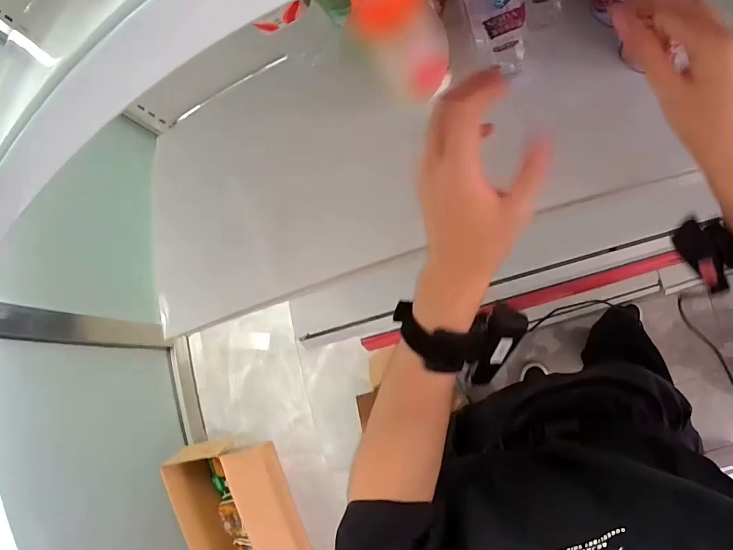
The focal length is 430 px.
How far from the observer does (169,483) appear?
1502 millimetres

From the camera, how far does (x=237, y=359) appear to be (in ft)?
6.321

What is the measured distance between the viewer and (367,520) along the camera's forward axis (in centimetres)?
33.1

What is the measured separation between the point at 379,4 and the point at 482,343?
0.310m

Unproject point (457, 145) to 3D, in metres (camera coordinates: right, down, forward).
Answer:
(0.055, -0.082, 0.258)

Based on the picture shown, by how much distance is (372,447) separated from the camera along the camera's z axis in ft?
1.128

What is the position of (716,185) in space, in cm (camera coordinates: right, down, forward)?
(21.6, -6.2, 20.1)

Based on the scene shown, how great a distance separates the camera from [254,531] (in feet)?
4.286

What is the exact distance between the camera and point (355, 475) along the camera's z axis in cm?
34.9

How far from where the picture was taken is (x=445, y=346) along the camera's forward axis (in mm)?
315

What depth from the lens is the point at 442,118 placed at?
0.865 feet

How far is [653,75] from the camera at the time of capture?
0.197 metres

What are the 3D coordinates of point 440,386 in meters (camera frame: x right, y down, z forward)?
(0.058, 0.090, 0.334)
